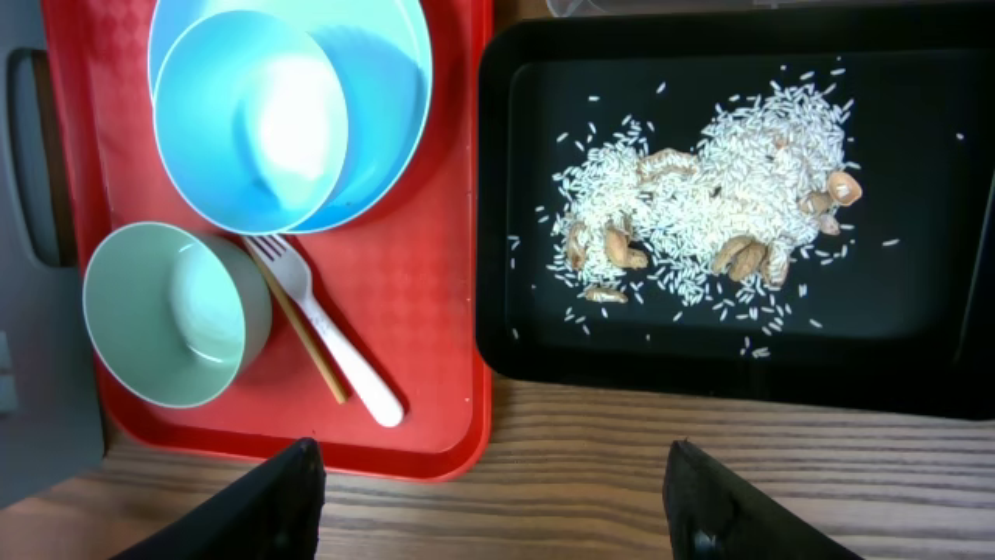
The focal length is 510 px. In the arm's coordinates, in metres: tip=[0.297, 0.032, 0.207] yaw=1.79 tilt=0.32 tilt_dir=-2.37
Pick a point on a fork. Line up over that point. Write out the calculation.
Fork: at (282, 257)
Going straight down, the gripper lands at: (555, 281)
Offset right in the image ≈ -0.179 m
Offset up in the image ≈ 0.009 m
Image right, in the arm's axes = (cos(yaw), sin(yaw)) = (cos(1.79), sin(1.79)) = (-0.217, 0.976)
Image up, in the arm's axes = (-sin(yaw), cos(yaw)) = (-0.976, -0.217)
Move = offset right · image right + offset up · image up = -0.179 · (-0.217, 0.976) + 0.009 · (-0.976, -0.217) = (0.030, -0.177) m
Goal = tip + move = (0.297, 0.032) + (0.030, -0.177) = (0.327, -0.145) m
Distance to move = √(0.030² + (-0.177)²) = 0.180 m
Lined up before the move (within 0.02 m)? 0.180 ≥ 0.02, so no
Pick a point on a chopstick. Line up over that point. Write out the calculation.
Chopstick: at (285, 302)
Going straight down, the gripper lands at: (555, 281)
Offset right in the image ≈ -0.180 m
Offset up in the image ≈ -0.021 m
Image right, in the arm's axes = (cos(yaw), sin(yaw)) = (cos(1.79), sin(1.79)) = (-0.217, 0.976)
Image up, in the arm's axes = (-sin(yaw), cos(yaw)) = (-0.976, -0.217)
Move = offset right · image right + offset up · image up = -0.180 · (-0.217, 0.976) + (-0.021) · (-0.976, -0.217) = (0.060, -0.171) m
Goal = tip + move = (0.297, 0.032) + (0.060, -0.171) = (0.357, -0.139) m
Distance to move = √(0.060² + (-0.171)²) = 0.181 m
Lined up before the move (within 0.02 m)? 0.181 ≥ 0.02, so no
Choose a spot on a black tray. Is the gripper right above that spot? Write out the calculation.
Black tray: at (896, 355)
Going straight down, the gripper lands at: (555, 281)
Offset right in the image ≈ 0.187 m
Offset up in the image ≈ -0.034 m
Image right, in the arm's axes = (cos(yaw), sin(yaw)) = (cos(1.79), sin(1.79)) = (-0.217, 0.976)
Image up, in the arm's axes = (-sin(yaw), cos(yaw)) = (-0.976, -0.217)
Move = offset right · image right + offset up · image up = 0.187 · (-0.217, 0.976) + (-0.034) · (-0.976, -0.217) = (-0.007, 0.190) m
Goal = tip + move = (0.297, 0.032) + (-0.007, 0.190) = (0.290, 0.222) m
Distance to move = √((-0.007)² + 0.190²) = 0.190 m
Lined up (within 0.02 m)? 0.190 ≥ 0.02, so no
